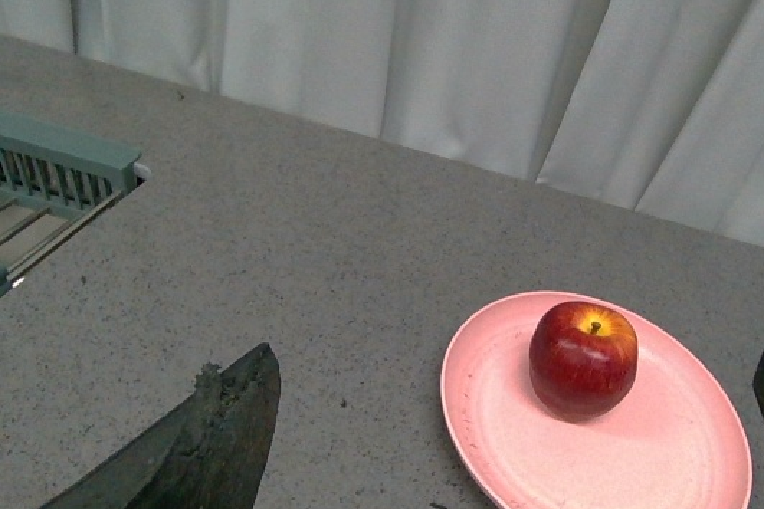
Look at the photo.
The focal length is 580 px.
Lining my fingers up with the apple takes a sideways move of 7.1 cm to the right.
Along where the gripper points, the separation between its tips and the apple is 21.5 cm.
